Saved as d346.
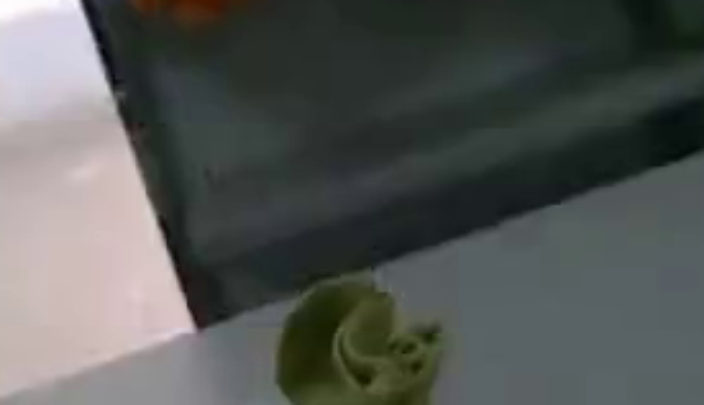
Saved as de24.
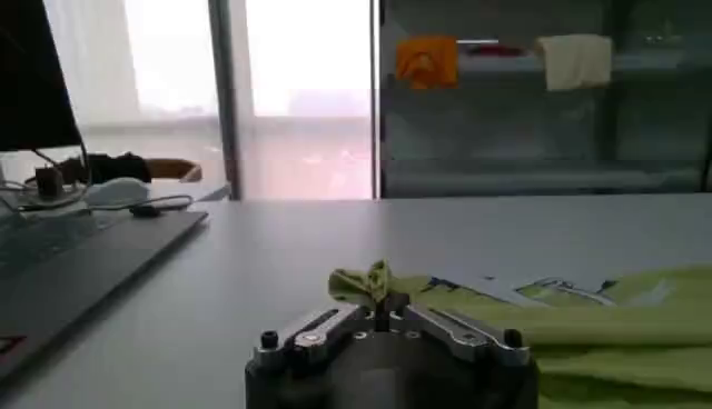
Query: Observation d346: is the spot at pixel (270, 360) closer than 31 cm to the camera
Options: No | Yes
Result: No
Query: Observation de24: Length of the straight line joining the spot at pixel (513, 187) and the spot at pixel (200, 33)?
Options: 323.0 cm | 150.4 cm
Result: 150.4 cm
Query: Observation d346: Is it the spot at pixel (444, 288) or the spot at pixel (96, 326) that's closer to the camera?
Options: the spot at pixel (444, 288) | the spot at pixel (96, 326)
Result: the spot at pixel (444, 288)
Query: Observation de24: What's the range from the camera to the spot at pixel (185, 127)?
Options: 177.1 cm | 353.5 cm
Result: 177.1 cm
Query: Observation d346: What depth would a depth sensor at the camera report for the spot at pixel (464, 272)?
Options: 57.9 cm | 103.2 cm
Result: 57.9 cm
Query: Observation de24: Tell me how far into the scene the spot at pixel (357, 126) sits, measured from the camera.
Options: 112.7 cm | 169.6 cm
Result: 169.6 cm
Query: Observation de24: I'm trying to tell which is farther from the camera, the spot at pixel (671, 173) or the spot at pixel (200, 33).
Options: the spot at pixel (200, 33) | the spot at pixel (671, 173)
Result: the spot at pixel (200, 33)
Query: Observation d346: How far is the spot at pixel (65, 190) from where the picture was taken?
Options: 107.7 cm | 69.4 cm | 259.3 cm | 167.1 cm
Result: 167.1 cm
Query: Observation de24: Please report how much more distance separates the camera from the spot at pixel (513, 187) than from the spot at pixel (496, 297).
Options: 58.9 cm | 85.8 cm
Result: 85.8 cm
